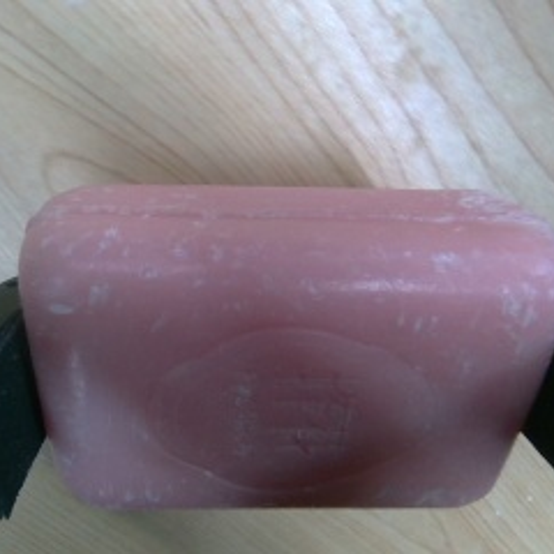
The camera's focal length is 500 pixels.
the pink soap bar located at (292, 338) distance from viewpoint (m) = 0.064
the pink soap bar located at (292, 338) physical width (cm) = 4.9
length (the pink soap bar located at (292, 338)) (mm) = 70
